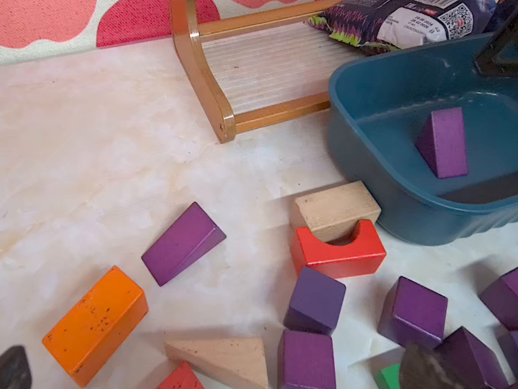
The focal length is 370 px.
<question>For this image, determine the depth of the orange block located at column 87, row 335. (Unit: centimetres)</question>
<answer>22.0 centimetres</answer>
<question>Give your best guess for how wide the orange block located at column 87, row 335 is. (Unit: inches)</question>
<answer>1.5 inches</answer>
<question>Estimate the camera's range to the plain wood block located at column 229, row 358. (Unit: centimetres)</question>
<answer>21.1 centimetres</answer>
